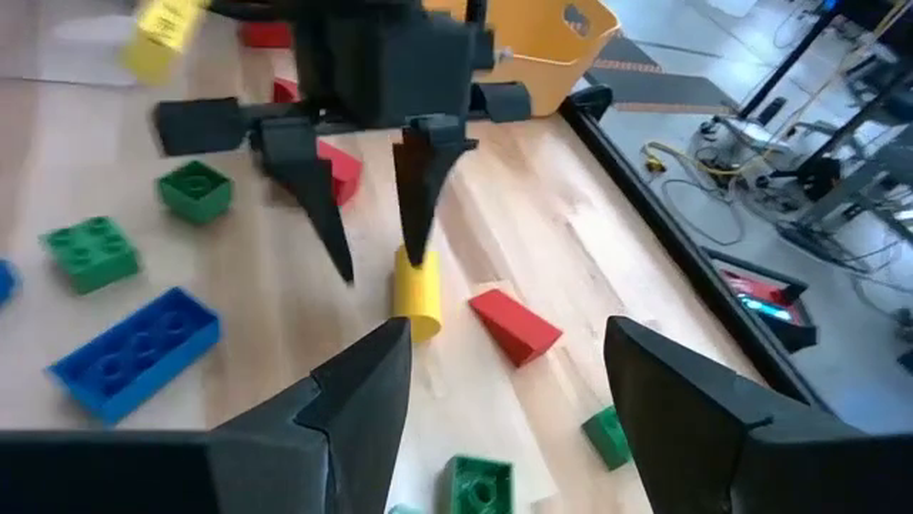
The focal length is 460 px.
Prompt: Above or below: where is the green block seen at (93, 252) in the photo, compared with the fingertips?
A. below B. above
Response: B.

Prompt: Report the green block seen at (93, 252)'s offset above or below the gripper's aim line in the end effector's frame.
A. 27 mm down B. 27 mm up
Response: A.

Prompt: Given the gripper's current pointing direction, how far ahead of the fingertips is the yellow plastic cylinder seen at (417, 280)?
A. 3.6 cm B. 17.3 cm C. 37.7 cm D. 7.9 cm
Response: B.

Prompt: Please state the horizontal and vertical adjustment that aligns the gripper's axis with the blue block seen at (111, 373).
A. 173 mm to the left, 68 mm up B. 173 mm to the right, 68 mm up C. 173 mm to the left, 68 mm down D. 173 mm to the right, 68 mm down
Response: C.

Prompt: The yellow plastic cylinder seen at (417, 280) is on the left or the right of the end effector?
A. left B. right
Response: A.

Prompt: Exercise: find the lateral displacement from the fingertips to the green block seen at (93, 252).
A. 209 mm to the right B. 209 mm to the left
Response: B.

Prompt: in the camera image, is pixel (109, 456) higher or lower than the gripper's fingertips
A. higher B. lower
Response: B.

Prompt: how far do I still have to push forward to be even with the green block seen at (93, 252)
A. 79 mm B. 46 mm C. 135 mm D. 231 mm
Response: C.

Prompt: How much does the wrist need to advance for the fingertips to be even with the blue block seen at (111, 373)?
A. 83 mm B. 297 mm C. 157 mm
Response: A.

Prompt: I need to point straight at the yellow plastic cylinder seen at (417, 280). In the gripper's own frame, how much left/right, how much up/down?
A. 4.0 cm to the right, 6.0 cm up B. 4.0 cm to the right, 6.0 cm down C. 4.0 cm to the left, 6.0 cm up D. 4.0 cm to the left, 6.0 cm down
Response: D.

